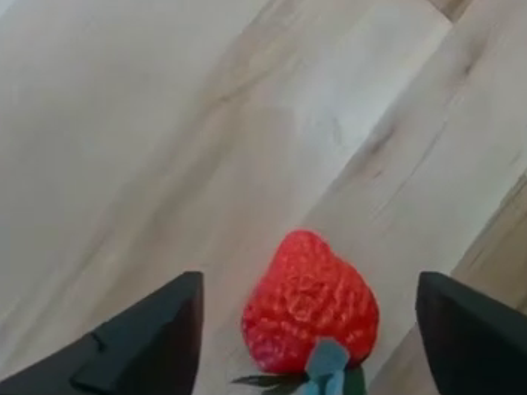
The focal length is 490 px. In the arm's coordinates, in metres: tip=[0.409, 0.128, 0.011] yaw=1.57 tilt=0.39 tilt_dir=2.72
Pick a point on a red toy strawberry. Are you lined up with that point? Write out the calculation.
Red toy strawberry: pixel (311, 313)
Where the gripper would land: (318, 295)
Gap right in the image ~ -0.002 m
Gap up in the image ~ -0.004 m
Image right, in the arm's axes = (cos(yaw), sin(yaw)) = (cos(1.57), sin(1.57)) = (0.001, 1.000)
Image up, in the arm's axes = (-sin(yaw), cos(yaw)) = (-1.000, 0.001)
Move = gap right * image right + gap up * image up = -0.002 * (0.001, 1.000) + (-0.004) * (-1.000, 0.001) = (0.004, -0.002) m
Goal = tip + move = (0.409, 0.128) + (0.004, -0.002) = (0.413, 0.126) m
Distance to move = sqrt(0.004**2 + (-0.002)**2) = 0.004 m
Lined up (within 0.02 m)? 0.004 < 0.02, so yes
